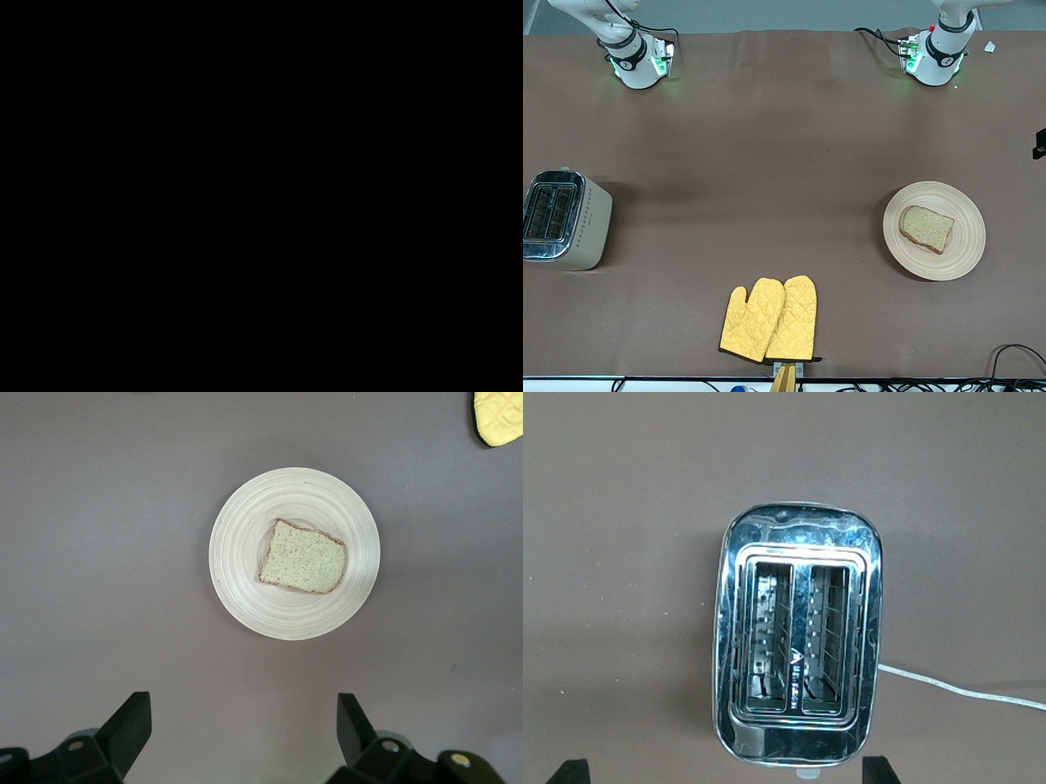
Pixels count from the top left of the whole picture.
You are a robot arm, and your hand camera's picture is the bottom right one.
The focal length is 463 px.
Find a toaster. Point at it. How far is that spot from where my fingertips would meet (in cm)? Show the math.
Where the fingertips would meet: pixel (726, 765), depth ≈ 16.4 cm
Toaster: pixel (801, 633), depth ≈ 43.3 cm
Ahead = object depth - fingertip depth = 43.3 - 16.4 = 26.9 cm
Right of the fingertips ≈ 5.2 cm
Down from the fingertips ≈ -2.6 cm
Distance = sqrt(ahead^2 + right^2 + down^2) = sqrt(26.9^2 + 5.2^2 + (-2.6)^2) = 27.5 cm
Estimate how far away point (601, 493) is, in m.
0.599
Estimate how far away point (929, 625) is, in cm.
61.6
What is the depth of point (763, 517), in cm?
42.3
